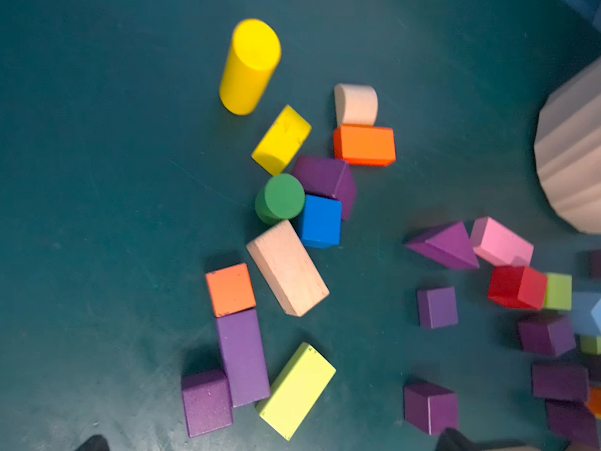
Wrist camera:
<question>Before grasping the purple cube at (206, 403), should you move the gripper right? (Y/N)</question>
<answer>N</answer>
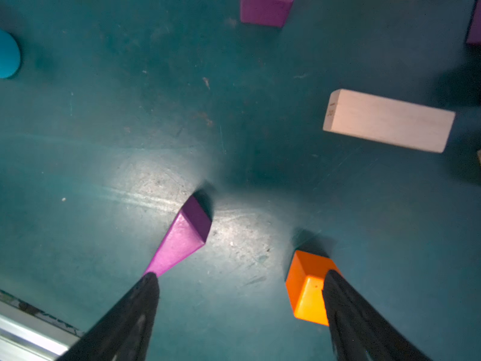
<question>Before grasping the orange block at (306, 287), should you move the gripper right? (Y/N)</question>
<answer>Y</answer>
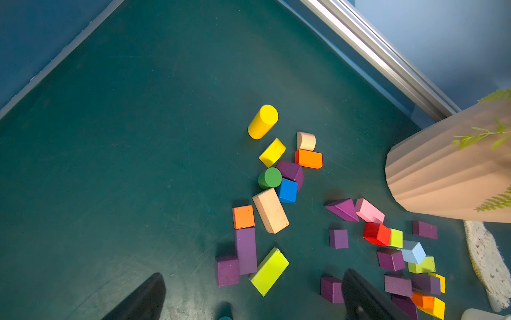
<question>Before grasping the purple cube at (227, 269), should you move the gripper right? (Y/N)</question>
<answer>N</answer>
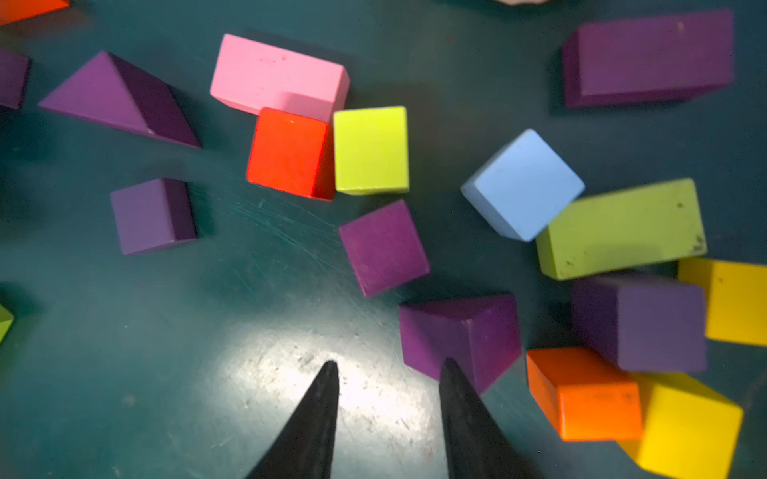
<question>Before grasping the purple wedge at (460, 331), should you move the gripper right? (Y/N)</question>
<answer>Y</answer>
